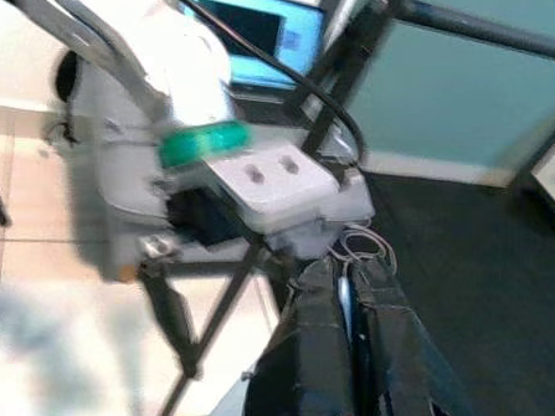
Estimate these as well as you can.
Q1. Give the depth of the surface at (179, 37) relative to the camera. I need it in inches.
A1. 11.9 in, roughly.

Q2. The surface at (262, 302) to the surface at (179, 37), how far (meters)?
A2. Straight line: 0.941 m.

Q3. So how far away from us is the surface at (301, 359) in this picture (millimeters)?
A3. About 69 mm.

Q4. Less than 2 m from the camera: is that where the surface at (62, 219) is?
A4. yes

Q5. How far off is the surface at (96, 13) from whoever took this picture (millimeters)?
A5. Close to 282 mm.

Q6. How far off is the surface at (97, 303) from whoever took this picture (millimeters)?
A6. It's about 1052 mm away.

